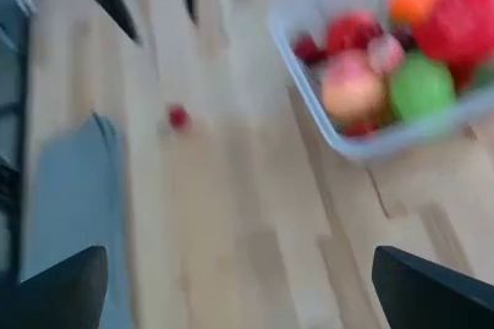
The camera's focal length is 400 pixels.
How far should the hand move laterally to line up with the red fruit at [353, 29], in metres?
0.108 metres to the right.

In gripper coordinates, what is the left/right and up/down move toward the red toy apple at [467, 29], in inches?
6.3 inches to the right and 2.6 inches up.

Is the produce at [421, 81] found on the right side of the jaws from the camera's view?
Yes.

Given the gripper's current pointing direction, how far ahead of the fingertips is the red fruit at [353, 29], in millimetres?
~275 millimetres.

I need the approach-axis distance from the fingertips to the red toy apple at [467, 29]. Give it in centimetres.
~19.7 centimetres.

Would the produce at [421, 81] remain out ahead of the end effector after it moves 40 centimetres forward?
No.

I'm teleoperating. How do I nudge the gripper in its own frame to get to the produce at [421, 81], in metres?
0.143 metres to the right, 0.032 metres up and 0.213 metres forward.

